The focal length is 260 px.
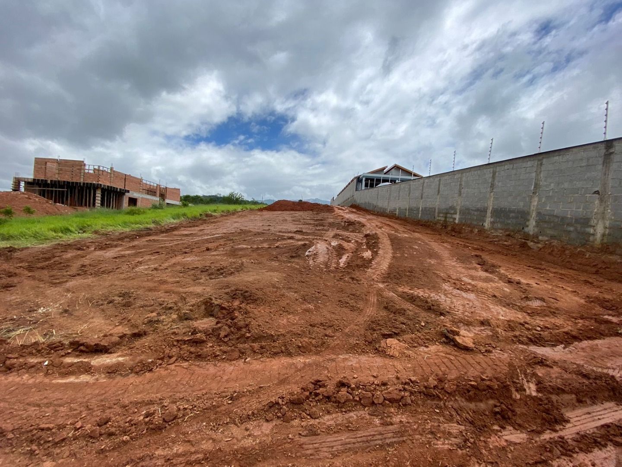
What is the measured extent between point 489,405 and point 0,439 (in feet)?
11.5

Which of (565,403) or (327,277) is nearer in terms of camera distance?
(565,403)

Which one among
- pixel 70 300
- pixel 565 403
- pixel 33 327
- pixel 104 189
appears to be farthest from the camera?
pixel 104 189

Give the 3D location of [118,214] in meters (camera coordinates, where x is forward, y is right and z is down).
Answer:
(16.77, -12.33, -1.23)

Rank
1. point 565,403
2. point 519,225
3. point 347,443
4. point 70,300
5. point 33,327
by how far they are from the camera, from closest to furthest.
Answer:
point 347,443, point 565,403, point 33,327, point 70,300, point 519,225

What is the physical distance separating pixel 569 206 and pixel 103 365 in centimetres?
994

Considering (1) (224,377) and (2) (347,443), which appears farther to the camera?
(1) (224,377)

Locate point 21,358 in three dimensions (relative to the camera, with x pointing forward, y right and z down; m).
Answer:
(2.63, -2.92, 1.25)

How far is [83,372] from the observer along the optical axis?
2.47 metres

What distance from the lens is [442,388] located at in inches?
87.2

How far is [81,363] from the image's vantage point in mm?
2588

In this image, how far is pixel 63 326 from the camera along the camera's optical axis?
3.24 m

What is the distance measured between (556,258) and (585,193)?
1.72 metres

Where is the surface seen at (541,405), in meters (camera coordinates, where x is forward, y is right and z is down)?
(2.07, 1.82, 1.36)

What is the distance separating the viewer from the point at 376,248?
23.5 feet

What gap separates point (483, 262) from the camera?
20.0 ft

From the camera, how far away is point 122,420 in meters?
1.91

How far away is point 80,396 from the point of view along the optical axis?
2.16 m

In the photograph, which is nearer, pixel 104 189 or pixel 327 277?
pixel 327 277

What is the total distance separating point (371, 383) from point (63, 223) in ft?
43.7

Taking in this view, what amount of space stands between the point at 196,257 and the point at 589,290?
8.11 meters

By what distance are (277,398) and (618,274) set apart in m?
7.51

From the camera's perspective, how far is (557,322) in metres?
3.50
